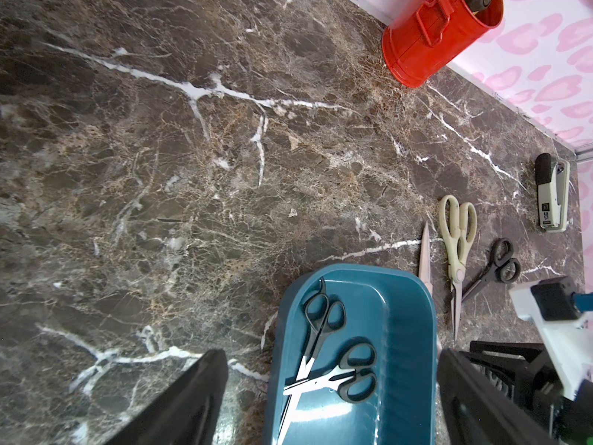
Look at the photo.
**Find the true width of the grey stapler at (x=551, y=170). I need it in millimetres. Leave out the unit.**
60

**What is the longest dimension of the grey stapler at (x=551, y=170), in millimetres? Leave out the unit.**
144

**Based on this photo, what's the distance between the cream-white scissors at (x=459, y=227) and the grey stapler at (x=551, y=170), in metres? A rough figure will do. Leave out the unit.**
0.30

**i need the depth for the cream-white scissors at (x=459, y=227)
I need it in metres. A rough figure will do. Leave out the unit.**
0.38

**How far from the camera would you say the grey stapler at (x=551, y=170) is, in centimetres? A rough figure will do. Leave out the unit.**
51

